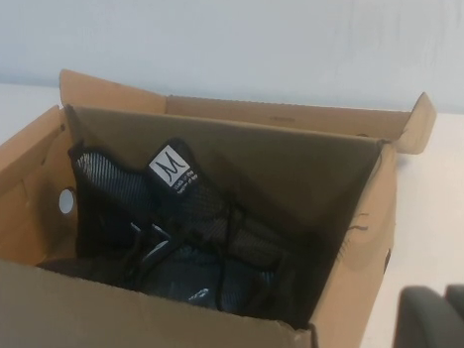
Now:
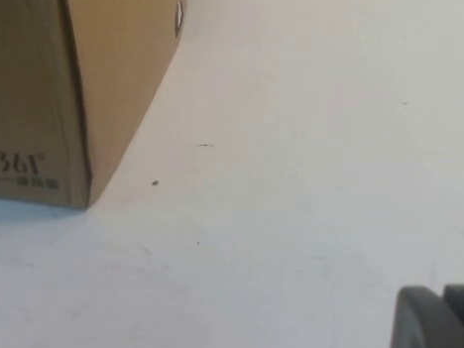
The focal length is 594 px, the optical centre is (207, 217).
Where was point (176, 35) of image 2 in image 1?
[386, 269]
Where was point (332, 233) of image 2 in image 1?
out of view
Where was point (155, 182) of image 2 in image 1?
out of view
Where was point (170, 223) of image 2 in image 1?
out of view
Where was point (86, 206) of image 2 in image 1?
out of view
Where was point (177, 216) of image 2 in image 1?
out of view
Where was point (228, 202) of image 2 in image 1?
out of view
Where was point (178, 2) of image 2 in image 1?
[389, 245]
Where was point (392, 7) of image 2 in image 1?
out of view
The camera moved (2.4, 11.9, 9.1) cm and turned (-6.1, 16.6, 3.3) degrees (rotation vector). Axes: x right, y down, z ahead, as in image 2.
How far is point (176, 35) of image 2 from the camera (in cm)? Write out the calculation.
Same point in image 1: (386, 269)
Lens distortion: small
Corrected for the turn = (386, 269) rotated by (6.1, -16.6, -3.3) degrees = (209, 199)
Parallax in y = 199 - 35 = 164 px
Pixels from centre = 199 - 217 = -18 px
Depth = (focal length × move down - pixels from centre × move ahead) / parallax = (594 × 11.9 - (-18) × 9.1) / 164 = (7068.6 - (-163.8)) / 164 = 7232.4 / 164 = 44.1 cm
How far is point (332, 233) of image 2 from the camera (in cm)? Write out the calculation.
Same point in image 1: out of view, so can't triangulate
Depth by eye ≈ 31.2 cm
